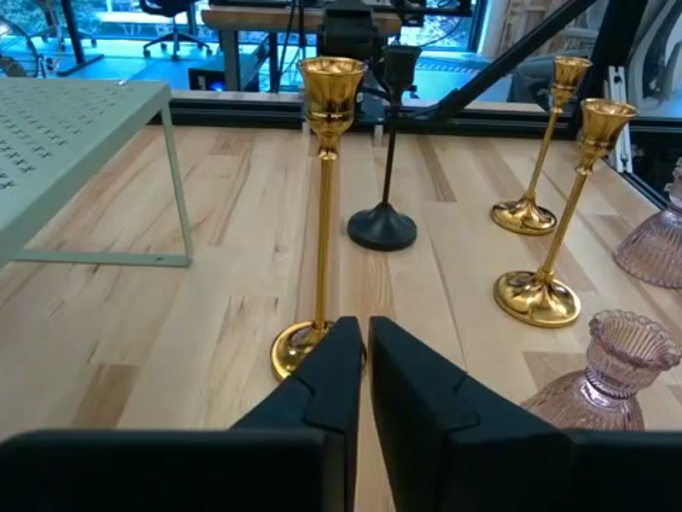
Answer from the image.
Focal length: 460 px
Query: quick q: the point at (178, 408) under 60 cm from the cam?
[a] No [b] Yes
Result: b
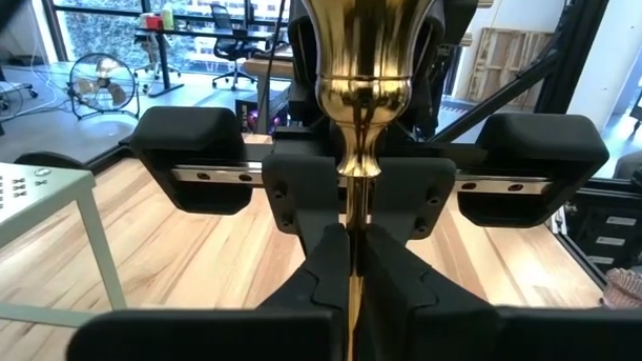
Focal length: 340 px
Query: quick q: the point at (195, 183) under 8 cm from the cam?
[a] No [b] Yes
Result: a
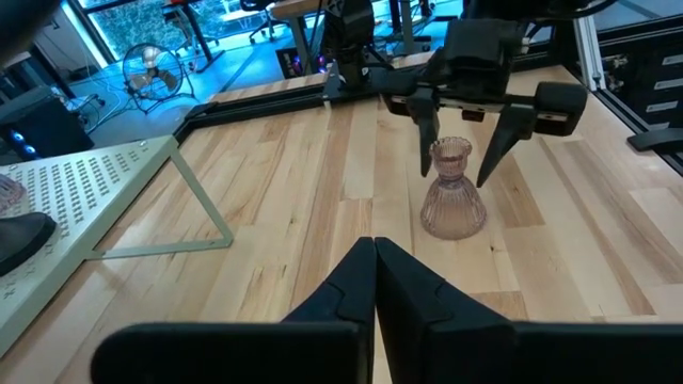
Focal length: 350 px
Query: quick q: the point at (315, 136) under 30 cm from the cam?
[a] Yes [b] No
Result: b
